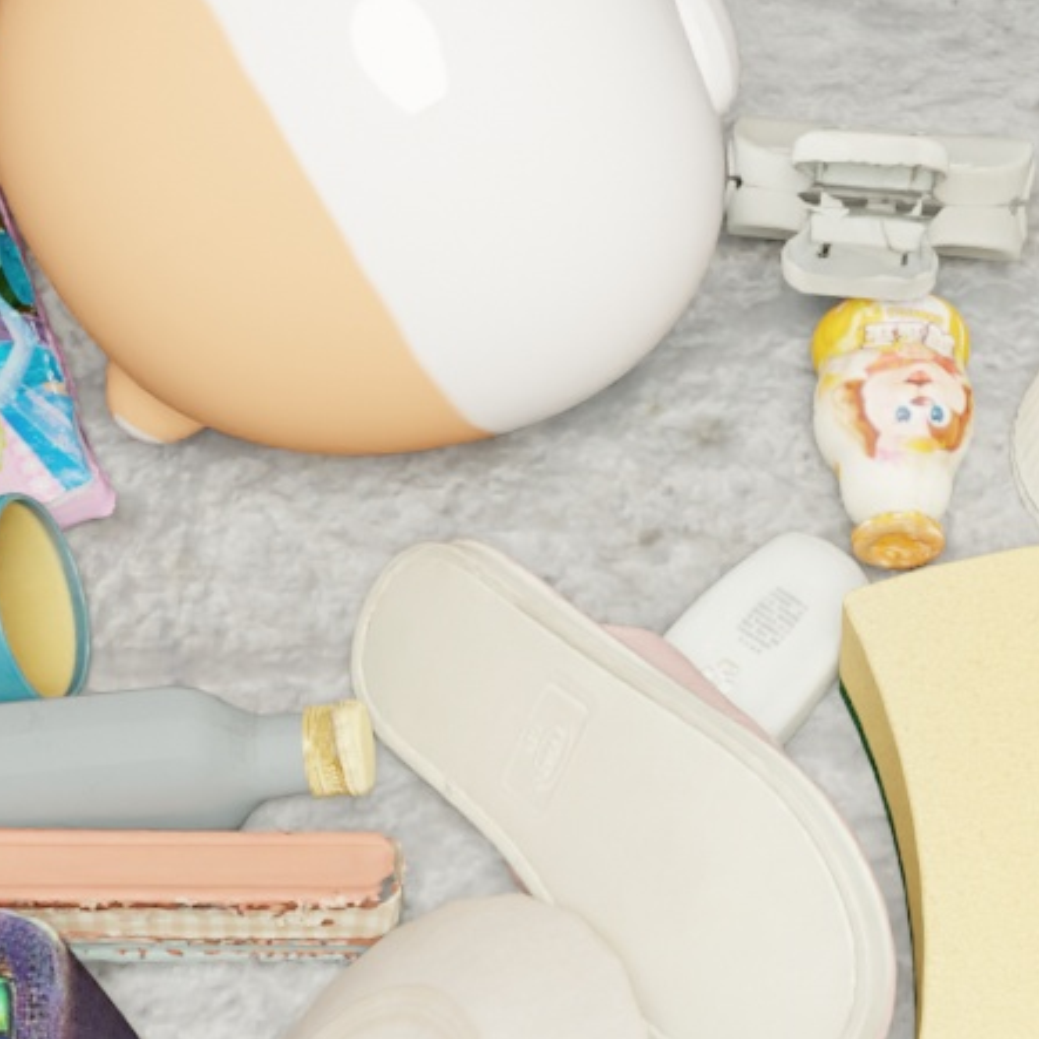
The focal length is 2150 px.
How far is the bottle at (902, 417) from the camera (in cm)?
83.3
